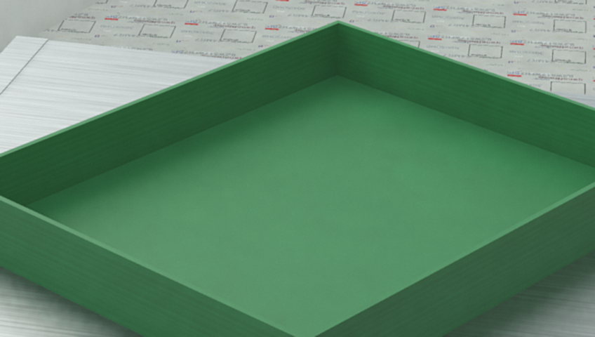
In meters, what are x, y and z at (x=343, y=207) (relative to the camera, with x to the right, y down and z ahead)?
(0.018, 0.015, 0.857)

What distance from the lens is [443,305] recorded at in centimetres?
76.8

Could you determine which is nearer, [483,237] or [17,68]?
[483,237]

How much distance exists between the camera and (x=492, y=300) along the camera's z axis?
0.79 metres

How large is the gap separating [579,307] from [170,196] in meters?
0.17

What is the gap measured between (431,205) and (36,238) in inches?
6.32

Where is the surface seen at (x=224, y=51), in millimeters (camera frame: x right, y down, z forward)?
(-155, -250, 4730)

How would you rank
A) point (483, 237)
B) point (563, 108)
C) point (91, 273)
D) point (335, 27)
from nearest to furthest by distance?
point (91, 273) < point (483, 237) < point (563, 108) < point (335, 27)

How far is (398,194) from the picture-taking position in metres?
0.87

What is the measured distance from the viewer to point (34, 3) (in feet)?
15.64

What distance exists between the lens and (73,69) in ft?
3.23

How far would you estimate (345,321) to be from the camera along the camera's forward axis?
726mm

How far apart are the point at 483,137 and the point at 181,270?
0.17 m

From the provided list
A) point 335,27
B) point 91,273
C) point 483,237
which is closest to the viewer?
point 91,273

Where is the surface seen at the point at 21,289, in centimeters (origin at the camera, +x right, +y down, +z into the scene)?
(-10.0, 4.4, 79.9)

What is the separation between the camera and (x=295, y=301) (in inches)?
31.02

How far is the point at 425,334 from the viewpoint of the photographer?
0.77m

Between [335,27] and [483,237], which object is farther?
[335,27]

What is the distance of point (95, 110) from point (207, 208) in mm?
112

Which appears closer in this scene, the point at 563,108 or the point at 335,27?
the point at 563,108

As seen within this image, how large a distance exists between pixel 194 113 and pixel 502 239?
7.06 inches

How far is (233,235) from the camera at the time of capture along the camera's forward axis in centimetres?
83.4

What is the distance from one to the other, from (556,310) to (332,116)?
0.18 meters
